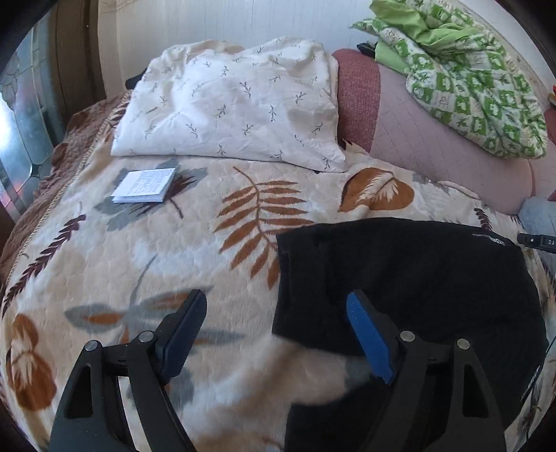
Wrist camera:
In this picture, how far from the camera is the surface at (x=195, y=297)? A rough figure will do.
10 centimeters
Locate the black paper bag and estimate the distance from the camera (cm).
not in view
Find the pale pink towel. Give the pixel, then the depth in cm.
not in this picture
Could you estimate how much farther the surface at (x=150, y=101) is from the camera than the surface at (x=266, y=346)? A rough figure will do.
12 centimeters
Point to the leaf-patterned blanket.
(x=174, y=243)
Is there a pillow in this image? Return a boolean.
true
